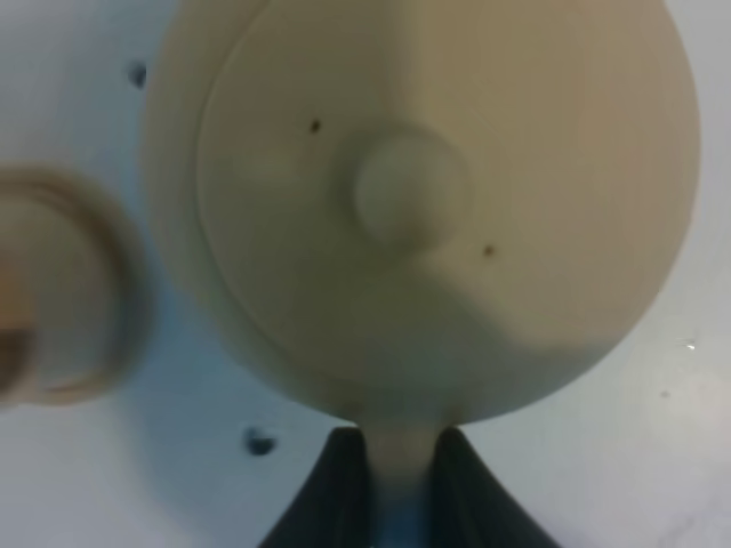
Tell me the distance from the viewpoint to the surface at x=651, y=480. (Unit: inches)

I'd say 8.6in.

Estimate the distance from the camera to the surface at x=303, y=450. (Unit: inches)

Its depth is about 8.9in.

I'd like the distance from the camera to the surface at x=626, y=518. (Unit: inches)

Maybe 8.7in.

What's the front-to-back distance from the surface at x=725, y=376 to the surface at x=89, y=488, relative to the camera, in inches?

I'd say 1.6in.

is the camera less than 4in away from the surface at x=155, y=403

No.

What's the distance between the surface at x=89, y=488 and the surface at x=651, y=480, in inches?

About 7.5in.

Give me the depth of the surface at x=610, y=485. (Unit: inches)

Roughly 8.7in.

